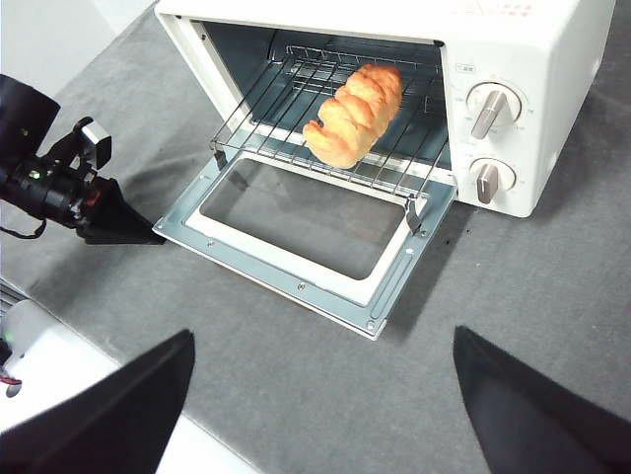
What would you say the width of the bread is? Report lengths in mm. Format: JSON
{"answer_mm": 57}

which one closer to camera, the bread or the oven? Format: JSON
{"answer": "bread"}

